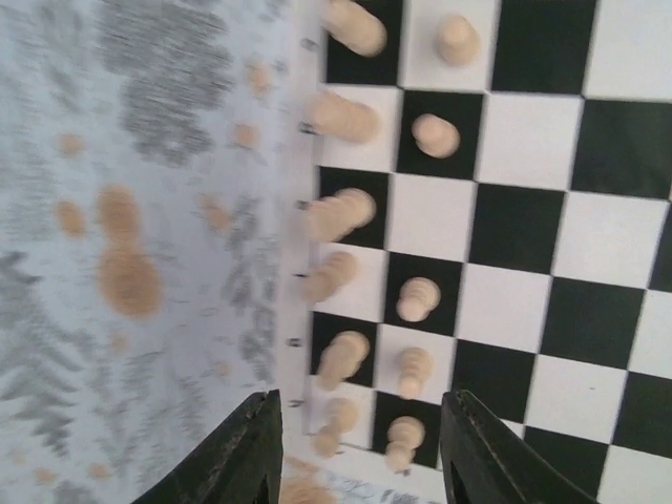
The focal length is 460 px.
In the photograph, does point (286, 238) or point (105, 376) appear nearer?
point (286, 238)

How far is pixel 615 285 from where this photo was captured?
0.610 ft

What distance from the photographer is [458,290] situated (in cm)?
20.9

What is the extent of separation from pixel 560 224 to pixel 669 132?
5.1 centimetres

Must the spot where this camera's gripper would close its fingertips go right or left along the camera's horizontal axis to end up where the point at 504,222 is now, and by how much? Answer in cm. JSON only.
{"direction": "right", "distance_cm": 6.8}

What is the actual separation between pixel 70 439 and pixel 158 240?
179mm

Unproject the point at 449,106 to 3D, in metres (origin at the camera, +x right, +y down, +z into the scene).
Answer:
(0.049, -0.063, 0.193)

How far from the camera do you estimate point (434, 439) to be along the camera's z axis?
0.756 ft

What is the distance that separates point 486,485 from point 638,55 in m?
0.176

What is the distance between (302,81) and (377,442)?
0.188 metres

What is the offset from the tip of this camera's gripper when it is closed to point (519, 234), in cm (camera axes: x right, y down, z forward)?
(7.5, -4.2, 10.0)

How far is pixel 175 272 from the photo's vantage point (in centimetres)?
26.5

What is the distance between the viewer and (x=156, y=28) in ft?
0.771

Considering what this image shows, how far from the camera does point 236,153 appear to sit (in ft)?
0.770

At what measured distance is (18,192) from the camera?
11.58 inches

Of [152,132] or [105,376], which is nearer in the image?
[152,132]

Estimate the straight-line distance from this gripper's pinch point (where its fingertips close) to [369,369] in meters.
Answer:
0.142

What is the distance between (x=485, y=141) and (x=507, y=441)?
151 mm

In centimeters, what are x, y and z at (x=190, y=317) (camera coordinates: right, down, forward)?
(-8.5, 3.8, 26.8)

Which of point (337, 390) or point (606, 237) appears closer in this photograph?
point (606, 237)

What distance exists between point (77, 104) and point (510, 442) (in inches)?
11.24

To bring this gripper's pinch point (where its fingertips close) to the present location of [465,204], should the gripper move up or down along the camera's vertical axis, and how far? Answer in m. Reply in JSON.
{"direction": "up", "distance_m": 0.055}

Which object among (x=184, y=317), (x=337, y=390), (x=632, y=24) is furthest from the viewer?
(x=184, y=317)

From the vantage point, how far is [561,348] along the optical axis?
19.9 centimetres

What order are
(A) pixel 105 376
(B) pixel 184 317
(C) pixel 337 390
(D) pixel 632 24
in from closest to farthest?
(D) pixel 632 24, (C) pixel 337 390, (B) pixel 184 317, (A) pixel 105 376

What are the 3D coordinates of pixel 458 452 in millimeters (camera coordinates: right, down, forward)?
(22, 35, 79)

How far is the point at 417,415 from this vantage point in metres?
0.231
